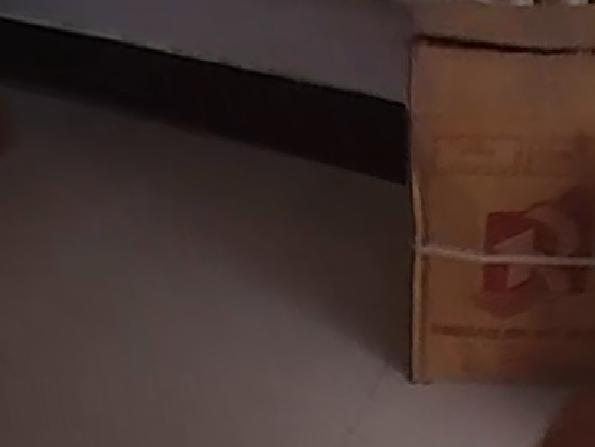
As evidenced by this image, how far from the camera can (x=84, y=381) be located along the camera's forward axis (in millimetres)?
1998

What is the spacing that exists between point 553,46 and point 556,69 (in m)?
0.039

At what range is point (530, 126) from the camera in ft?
3.866

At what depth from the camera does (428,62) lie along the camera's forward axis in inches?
47.76

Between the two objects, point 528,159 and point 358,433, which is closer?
point 528,159

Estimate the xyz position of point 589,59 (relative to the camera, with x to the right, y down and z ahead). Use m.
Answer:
(0.395, -0.221, 1.227)

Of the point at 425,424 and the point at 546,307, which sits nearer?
the point at 546,307

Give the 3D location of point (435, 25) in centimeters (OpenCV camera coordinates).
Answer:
(19.5, -27.9, 129.7)

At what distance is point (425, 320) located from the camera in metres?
1.397

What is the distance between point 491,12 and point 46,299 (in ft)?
3.410

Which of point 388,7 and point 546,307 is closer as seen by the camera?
point 546,307

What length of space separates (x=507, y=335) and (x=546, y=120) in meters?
0.395

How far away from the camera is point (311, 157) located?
2047mm

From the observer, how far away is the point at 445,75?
3.911 feet

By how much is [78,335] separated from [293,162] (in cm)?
57.3

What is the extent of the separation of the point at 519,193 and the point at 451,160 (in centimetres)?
11.0

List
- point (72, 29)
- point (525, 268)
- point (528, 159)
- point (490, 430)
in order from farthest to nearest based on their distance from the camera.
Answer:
point (72, 29)
point (490, 430)
point (525, 268)
point (528, 159)

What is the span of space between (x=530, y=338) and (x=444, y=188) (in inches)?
13.89

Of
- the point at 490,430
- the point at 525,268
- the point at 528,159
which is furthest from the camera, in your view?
the point at 490,430

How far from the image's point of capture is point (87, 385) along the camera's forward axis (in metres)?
1.972

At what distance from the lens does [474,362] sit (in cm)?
147.2

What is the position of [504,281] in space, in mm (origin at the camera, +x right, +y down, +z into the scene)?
(303, 85, 1330)

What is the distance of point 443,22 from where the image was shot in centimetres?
130.7
